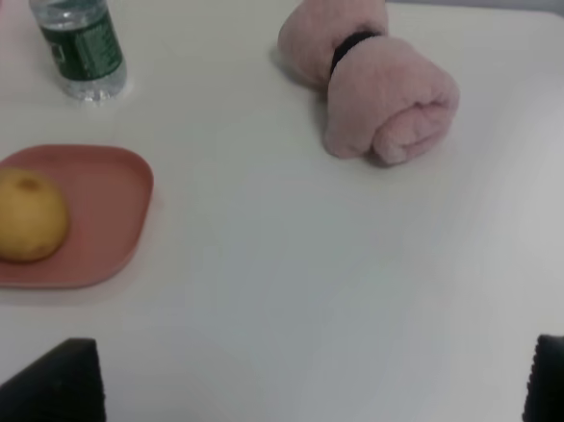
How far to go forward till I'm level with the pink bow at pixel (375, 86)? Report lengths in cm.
37.2 centimetres.
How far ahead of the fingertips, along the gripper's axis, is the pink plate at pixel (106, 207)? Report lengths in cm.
35.0 centimetres.
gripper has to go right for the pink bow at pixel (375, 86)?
Yes.
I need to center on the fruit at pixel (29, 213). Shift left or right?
Left.
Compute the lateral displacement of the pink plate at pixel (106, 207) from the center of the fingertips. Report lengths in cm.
15.5 centimetres left.
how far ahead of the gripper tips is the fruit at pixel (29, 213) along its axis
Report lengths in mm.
289 millimetres.
